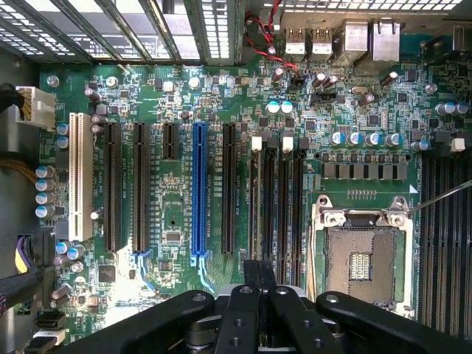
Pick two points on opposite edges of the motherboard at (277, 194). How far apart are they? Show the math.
Actual size ~ 26.9 cm
Opposite edges: (46, 204), (420, 189)
Size in the image = sqrt((420 - 46)**2 + (204 - 189)**2) = 374 px
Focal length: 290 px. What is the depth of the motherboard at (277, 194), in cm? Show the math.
Depth = focal length * actual size / size in the image = 290 * 26.9 / 374 = 20.9 cm
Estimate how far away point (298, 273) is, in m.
0.207
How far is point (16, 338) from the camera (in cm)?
19.7
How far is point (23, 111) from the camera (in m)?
0.180
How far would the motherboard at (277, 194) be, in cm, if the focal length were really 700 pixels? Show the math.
Depth = focal length * actual size / size in the image = 700 * 26.9 / 374 = 50.3 cm
